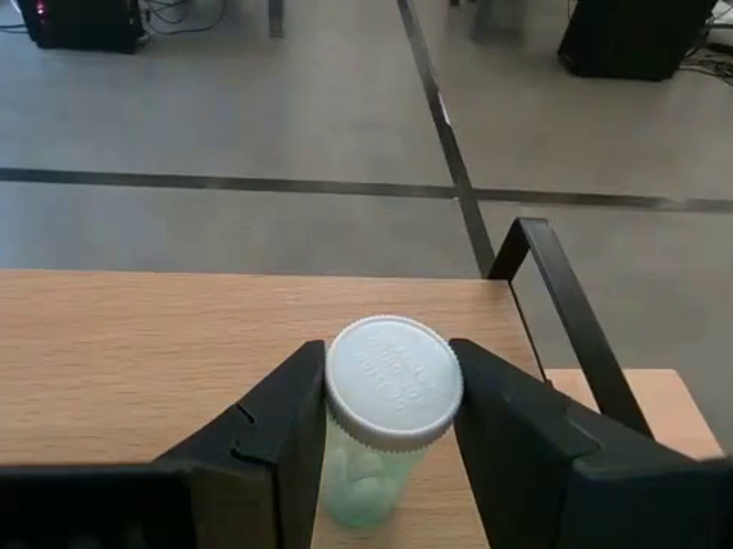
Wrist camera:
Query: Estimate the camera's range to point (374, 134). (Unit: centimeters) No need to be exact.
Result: ~209 cm.
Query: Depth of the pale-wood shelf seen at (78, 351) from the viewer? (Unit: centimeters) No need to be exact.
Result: ~15 cm.
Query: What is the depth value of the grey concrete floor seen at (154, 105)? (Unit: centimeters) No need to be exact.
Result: ~203 cm.
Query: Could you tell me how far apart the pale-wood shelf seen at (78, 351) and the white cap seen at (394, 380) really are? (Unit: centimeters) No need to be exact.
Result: ~11 cm.
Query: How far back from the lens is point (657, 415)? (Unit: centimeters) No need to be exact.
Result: ~35 cm.
